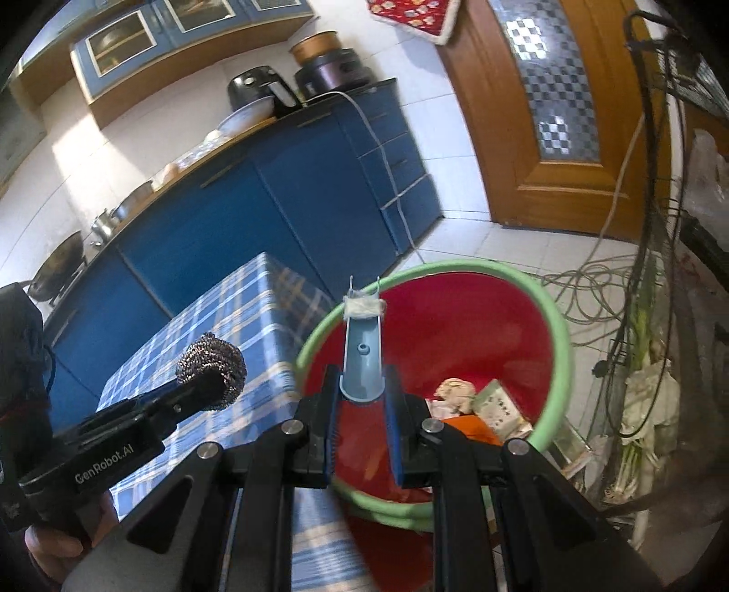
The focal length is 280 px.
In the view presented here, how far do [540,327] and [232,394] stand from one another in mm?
234

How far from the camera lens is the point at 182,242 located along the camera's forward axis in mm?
649

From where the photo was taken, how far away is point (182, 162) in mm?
646

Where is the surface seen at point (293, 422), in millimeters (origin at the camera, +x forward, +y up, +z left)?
(80, -38, 21)

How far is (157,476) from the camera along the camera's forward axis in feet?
0.63

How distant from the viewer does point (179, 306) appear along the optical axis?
2.231 feet

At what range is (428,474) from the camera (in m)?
0.06

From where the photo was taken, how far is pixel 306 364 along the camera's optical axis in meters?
0.27

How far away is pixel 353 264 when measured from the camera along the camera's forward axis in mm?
1086

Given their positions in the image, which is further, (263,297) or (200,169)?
(200,169)

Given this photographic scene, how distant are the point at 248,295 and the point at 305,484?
36.4cm

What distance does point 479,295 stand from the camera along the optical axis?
0.899 feet

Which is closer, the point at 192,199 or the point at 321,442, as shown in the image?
the point at 321,442

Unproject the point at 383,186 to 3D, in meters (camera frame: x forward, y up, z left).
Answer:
(1.094, 0.480, -0.093)

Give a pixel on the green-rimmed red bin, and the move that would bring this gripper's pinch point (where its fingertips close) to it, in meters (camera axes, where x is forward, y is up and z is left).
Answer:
(558, 337), offset (0.024, 0.012, -0.132)

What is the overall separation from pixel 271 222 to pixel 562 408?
0.86 m

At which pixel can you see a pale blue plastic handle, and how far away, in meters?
(363, 351), 0.128 meters

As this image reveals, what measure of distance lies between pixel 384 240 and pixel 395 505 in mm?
1102

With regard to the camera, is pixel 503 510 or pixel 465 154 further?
pixel 465 154
